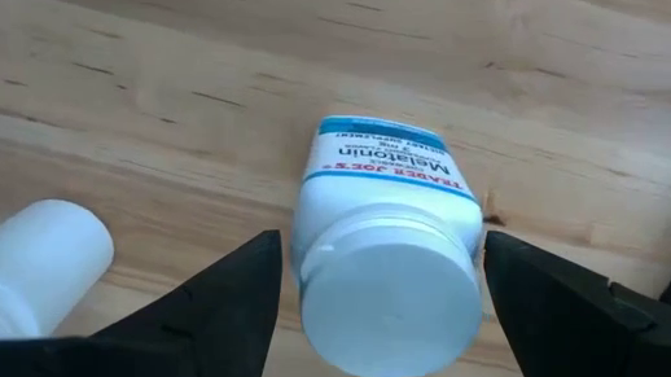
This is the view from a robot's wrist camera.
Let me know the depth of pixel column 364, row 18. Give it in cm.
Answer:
14.4
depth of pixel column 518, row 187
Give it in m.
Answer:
0.170
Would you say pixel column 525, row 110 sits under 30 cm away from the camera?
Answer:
yes
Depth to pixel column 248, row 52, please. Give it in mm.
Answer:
150
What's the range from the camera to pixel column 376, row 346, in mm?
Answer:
94
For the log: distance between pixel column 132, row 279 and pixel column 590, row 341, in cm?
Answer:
18.4
